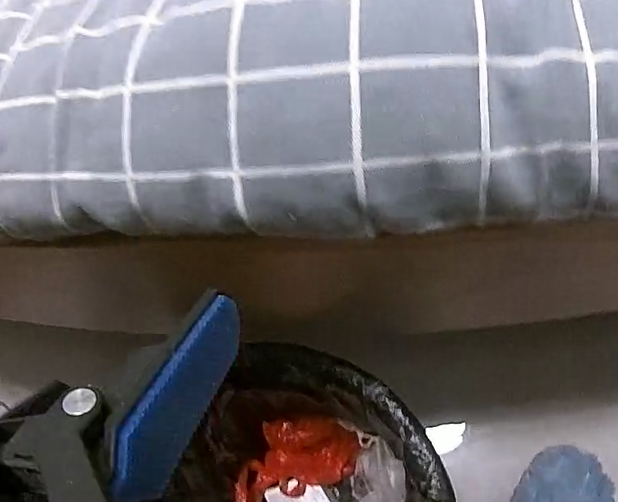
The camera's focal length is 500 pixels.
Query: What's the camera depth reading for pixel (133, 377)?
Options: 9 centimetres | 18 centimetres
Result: 9 centimetres
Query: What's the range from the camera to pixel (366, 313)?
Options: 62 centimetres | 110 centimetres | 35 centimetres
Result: 35 centimetres
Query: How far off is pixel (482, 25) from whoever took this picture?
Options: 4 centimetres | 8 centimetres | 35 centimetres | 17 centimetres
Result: 17 centimetres
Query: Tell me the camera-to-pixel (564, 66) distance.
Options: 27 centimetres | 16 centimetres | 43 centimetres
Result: 16 centimetres
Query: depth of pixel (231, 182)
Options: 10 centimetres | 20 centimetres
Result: 20 centimetres
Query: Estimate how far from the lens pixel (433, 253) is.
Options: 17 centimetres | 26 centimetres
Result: 26 centimetres
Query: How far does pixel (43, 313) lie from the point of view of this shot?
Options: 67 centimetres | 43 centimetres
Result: 43 centimetres
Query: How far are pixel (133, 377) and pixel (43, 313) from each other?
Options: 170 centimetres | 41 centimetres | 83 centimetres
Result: 41 centimetres
